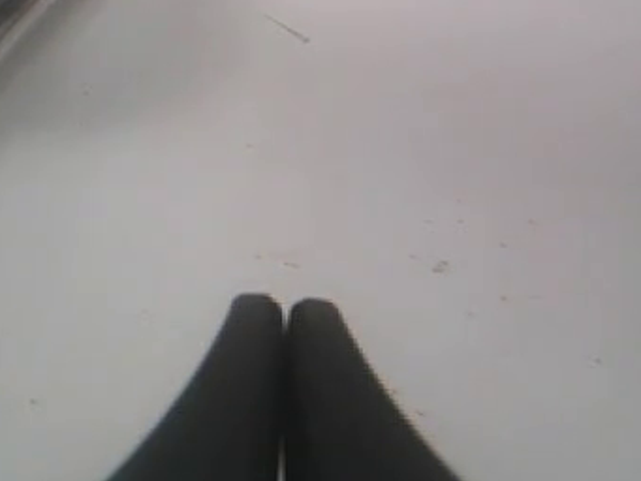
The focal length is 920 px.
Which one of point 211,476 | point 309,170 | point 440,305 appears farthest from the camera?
point 309,170

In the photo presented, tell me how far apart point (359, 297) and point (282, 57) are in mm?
167

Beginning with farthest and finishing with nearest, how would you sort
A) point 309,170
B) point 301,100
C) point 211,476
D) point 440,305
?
point 301,100 → point 309,170 → point 440,305 → point 211,476

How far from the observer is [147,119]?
1.372 feet

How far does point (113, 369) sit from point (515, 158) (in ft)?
0.64

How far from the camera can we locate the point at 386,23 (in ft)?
1.60

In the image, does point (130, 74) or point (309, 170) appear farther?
point (130, 74)

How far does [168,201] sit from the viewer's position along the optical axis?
0.38 m

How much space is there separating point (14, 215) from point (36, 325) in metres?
0.06

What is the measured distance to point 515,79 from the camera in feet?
1.48

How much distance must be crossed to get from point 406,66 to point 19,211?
7.84 inches

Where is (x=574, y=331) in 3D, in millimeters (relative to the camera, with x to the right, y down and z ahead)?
(88, 31, 334)

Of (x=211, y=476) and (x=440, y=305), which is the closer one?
(x=211, y=476)

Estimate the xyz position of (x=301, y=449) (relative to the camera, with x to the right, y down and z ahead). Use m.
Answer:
(-0.002, 0.020, 0.091)

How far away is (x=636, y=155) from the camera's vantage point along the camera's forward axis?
0.41m

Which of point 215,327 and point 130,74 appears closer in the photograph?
point 215,327

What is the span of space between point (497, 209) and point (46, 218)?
0.18 metres

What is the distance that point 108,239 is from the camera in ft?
1.18

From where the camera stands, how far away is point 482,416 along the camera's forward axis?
307mm

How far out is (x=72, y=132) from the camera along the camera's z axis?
0.41 metres

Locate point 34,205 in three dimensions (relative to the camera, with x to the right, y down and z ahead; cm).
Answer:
(-11.5, -1.4, 37.2)

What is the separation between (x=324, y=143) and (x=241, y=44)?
0.09 meters

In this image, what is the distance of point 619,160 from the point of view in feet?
1.33
